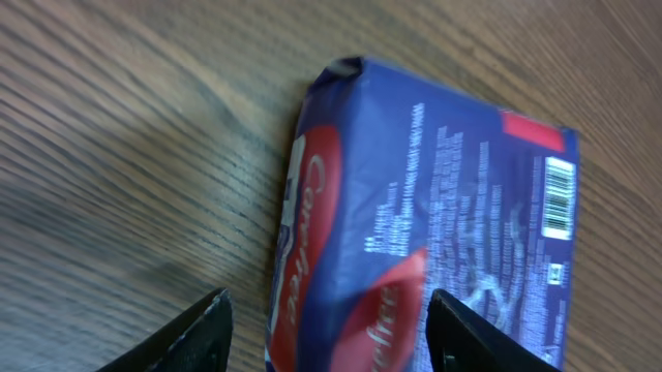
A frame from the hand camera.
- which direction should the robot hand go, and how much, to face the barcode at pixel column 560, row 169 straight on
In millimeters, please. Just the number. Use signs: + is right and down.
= [+93, -21]
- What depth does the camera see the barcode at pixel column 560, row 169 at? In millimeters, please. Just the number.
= 133
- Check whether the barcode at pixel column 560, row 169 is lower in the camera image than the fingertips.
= no
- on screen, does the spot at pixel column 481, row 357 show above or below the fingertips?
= below
